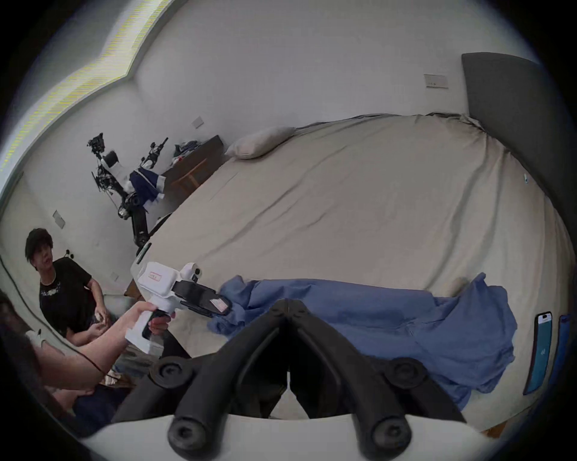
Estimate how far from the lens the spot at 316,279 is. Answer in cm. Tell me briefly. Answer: Depth: 29.7 cm.
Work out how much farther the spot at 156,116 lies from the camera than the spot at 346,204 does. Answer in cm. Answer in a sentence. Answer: Depth difference is 108.9 cm.
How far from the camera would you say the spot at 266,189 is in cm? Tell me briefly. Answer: Depth: 65.5 cm.
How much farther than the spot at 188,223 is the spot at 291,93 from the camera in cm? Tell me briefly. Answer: Estimated 28.9 cm.
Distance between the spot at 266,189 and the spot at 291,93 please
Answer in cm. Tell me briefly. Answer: Approximately 98.0 cm.
